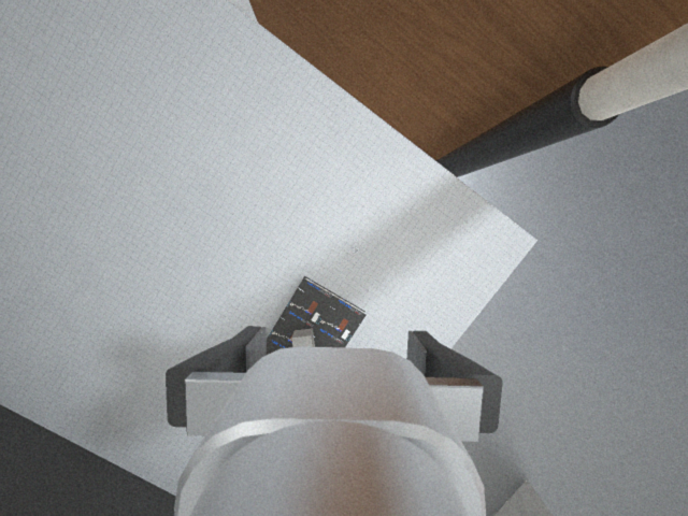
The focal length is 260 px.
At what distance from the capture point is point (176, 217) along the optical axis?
0.427 m

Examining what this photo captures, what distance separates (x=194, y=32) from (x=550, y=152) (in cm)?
157.5

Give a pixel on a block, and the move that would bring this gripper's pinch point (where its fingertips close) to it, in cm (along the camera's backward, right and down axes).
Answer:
[303, 338], offset (-26.7, -6.1, 8.0)

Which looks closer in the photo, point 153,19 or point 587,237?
point 153,19

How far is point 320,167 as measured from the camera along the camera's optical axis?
42.2 cm

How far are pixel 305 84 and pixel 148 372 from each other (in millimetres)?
568

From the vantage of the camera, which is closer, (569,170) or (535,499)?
(569,170)

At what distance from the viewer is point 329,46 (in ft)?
3.003

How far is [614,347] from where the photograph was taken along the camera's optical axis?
4.812 ft

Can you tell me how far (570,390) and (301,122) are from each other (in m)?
2.028

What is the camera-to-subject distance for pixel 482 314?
4.639ft

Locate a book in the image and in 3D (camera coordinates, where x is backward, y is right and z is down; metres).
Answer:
(317, 316), at (-0.441, -0.045, 0.101)

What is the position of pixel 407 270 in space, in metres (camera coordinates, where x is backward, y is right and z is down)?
(-0.452, 0.113, 0.022)

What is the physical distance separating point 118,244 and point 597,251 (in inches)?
78.02

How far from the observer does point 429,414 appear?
0.199ft

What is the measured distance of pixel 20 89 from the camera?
0.393m

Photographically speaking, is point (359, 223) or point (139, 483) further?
point (139, 483)

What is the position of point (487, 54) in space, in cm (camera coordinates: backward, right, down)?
(-56.5, 31.6, -44.9)

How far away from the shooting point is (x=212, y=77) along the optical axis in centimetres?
39.8
